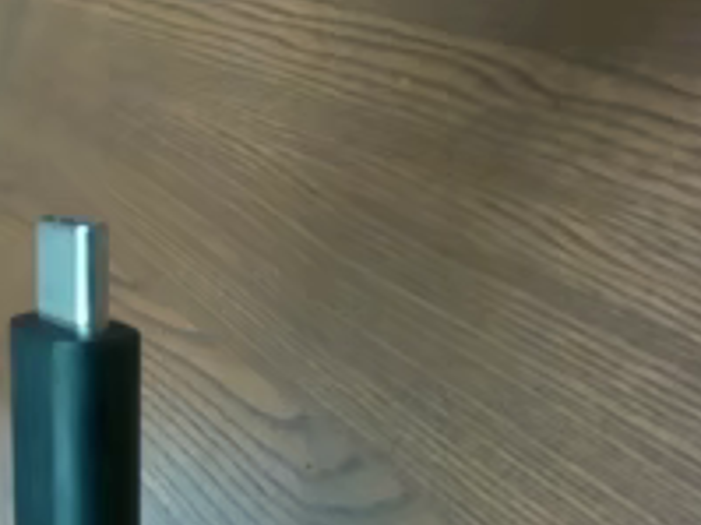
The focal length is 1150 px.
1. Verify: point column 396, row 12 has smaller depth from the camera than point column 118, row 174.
Yes
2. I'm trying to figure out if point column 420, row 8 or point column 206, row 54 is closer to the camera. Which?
Closer: point column 420, row 8
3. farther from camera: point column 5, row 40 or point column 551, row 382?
Point column 5, row 40, by depth.
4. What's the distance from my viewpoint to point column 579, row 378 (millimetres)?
Looks like 388 mm.
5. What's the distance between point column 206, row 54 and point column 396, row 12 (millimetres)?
Straight line: 144 mm.
